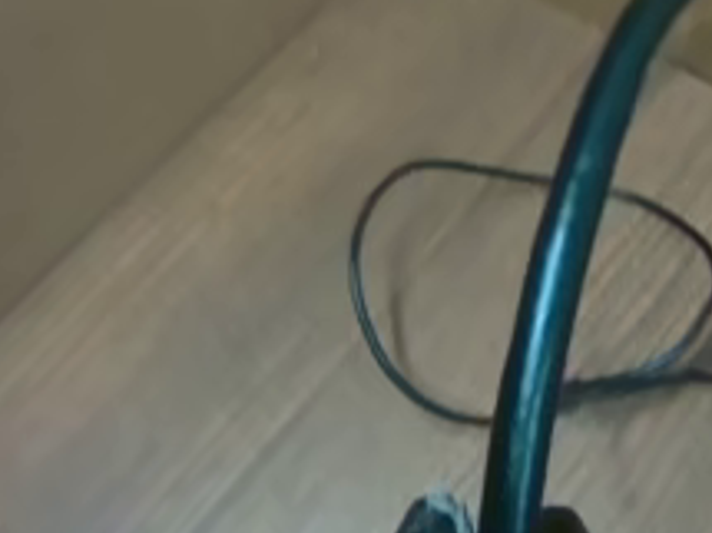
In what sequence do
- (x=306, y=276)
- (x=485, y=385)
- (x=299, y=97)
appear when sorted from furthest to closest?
1. (x=299, y=97)
2. (x=306, y=276)
3. (x=485, y=385)

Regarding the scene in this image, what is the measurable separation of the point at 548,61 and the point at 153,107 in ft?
0.76

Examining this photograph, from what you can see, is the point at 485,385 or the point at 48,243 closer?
the point at 485,385

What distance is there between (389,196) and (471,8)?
144mm

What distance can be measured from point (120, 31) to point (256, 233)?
0.432ft

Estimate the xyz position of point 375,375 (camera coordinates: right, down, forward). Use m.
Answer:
(0.013, 0.056, 0.569)

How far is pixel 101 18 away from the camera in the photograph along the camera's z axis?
569 millimetres

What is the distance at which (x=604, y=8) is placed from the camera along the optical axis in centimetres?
62.7

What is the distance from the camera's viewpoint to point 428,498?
0.54 meters

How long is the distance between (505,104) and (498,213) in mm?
75

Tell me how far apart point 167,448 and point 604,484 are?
22.1cm

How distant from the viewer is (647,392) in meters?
0.54

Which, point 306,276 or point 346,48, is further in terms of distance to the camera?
point 346,48

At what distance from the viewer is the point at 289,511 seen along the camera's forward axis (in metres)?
0.55

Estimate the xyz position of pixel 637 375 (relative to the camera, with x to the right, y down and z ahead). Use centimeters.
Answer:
(14.4, 5.6, 54.0)

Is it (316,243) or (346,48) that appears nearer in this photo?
(316,243)

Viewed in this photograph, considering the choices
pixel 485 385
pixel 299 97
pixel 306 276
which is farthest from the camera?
pixel 299 97

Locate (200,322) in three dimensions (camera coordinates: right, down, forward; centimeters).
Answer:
(-8.1, 2.9, 60.4)

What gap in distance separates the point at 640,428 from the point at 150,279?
280 mm

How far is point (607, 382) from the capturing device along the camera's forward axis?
0.54 metres

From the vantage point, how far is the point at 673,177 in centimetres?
58.7

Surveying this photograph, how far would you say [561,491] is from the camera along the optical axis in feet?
1.71

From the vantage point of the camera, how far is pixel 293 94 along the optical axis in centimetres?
66.5
